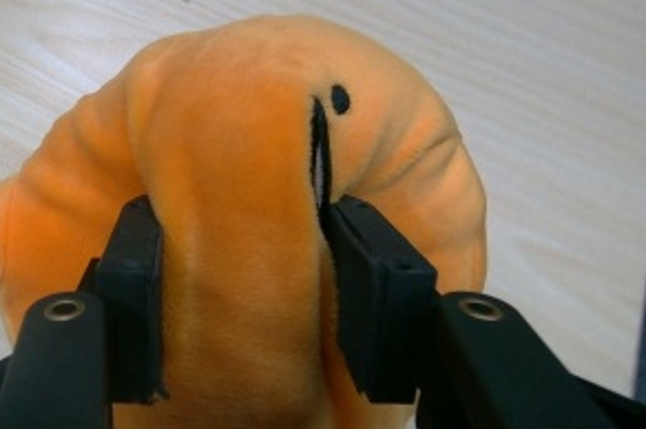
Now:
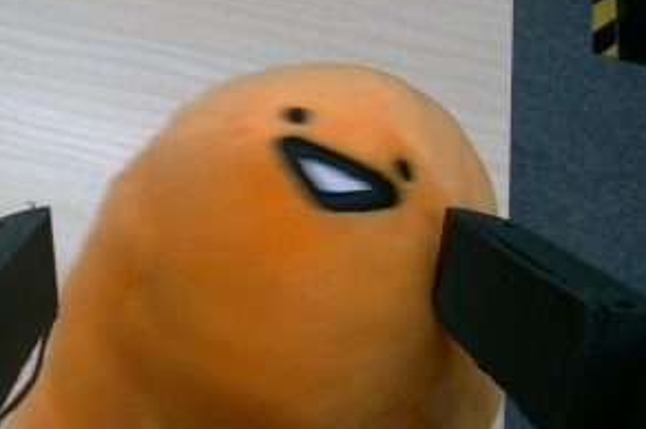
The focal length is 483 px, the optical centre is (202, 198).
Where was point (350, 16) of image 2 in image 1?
out of view
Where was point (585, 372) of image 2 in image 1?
on the gripper
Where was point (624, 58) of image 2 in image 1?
out of view
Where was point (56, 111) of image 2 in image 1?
out of view
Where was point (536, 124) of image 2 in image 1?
hidden
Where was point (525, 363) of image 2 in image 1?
on the gripper
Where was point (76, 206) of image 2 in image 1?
hidden
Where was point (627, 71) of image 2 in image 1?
out of view
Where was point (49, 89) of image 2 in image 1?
out of view
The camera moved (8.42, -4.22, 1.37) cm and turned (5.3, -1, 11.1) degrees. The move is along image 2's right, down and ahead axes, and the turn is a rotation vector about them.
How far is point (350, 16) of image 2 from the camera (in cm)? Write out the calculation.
In image 1: out of view, so can't triangulate
Estimated depth ≈ 27.9 cm
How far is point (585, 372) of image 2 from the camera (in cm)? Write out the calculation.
In image 1: it moves with the camera, so can't triangulate
Estimated depth ≈ 6.2 cm
